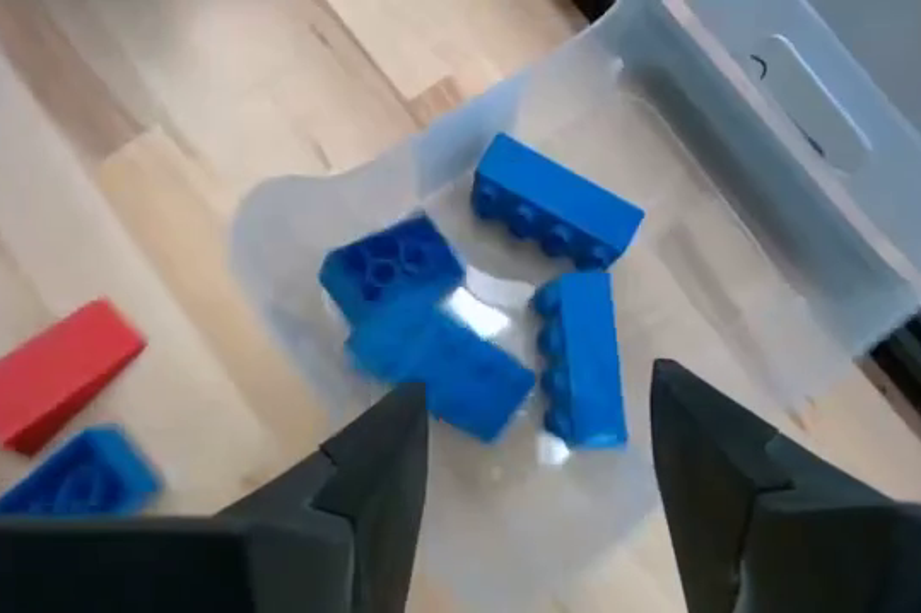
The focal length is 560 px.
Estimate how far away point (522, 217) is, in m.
0.21
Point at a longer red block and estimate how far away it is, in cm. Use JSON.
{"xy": [33, 390], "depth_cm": 20.4}
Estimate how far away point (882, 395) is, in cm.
23.3
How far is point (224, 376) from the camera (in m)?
0.22
